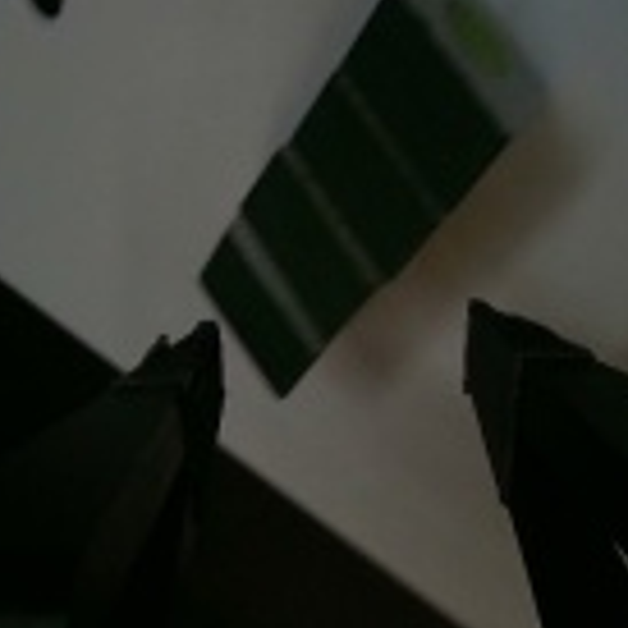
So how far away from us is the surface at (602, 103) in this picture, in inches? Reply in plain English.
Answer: Approximately 6.8 inches.
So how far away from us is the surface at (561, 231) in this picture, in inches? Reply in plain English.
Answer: Approximately 7.4 inches.
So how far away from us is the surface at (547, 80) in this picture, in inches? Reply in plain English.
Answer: Approximately 7.0 inches.
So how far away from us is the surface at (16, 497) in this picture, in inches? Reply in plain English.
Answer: Approximately 3.3 inches.
